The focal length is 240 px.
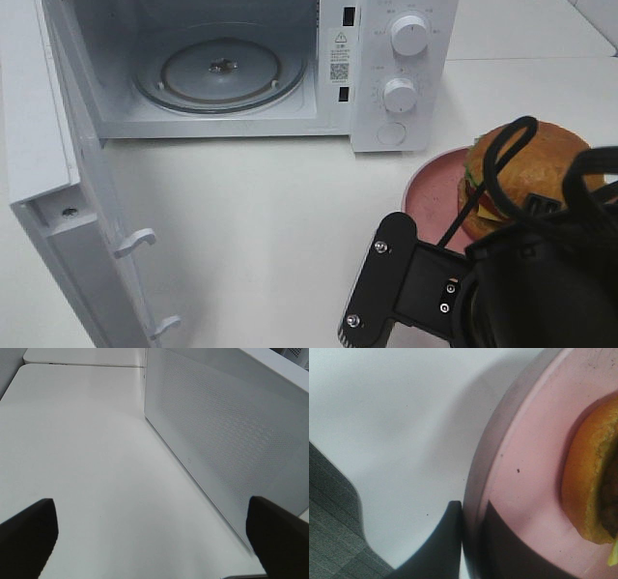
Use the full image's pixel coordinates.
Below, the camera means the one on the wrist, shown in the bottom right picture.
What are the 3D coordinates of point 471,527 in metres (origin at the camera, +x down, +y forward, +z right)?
(0.028, 0.091, 0.003)

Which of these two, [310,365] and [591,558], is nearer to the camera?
[310,365]

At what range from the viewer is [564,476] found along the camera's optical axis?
146 millimetres

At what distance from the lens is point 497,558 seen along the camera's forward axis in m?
0.07

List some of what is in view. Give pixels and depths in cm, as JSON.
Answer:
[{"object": "burger", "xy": [589, 488], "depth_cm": 13.4}]

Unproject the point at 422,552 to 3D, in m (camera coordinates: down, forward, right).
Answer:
(0.029, 0.072, -0.012)

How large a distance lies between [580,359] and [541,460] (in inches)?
2.13

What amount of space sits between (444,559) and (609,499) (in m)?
0.11

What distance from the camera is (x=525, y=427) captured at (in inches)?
4.72

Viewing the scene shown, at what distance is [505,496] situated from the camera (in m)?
0.13

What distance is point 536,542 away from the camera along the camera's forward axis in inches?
5.69

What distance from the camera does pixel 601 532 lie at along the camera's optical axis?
0.14 metres

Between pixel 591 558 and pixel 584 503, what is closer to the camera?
pixel 584 503

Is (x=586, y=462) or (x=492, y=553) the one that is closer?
(x=492, y=553)

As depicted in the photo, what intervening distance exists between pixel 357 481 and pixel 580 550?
0.15 metres

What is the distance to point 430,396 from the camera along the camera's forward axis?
0.529 ft

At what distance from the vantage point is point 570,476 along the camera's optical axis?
0.469ft

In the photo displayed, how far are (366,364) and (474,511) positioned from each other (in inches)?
4.08
